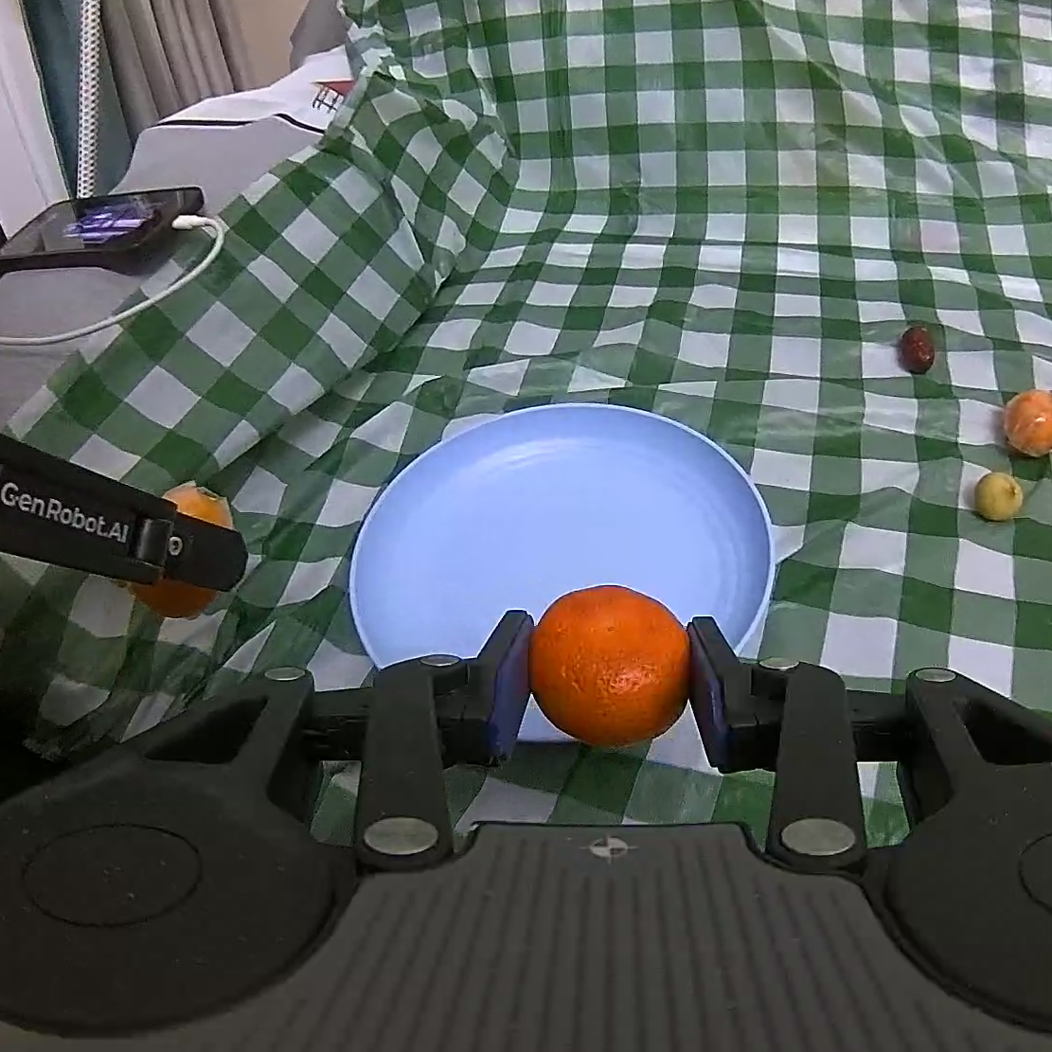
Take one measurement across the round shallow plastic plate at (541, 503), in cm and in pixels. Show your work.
Physical size: about 20.1 cm
Edge pixels: (358, 538), (770, 526)
Apparent size = sqrt((770 - 358)^2 + (538 - 526)^2) = 412 px
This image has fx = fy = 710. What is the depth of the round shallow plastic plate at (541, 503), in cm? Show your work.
Distance = focal length * physical size / apparent size = 710 * 20.1 / 412 = 34.6 cm
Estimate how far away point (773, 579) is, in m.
0.302
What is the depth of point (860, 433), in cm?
39.6
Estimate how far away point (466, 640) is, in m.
0.315
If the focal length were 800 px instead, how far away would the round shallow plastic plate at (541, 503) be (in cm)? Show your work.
Distance = focal length * physical size / apparent size = 800 * 20.1 / 412 = 39.0 cm
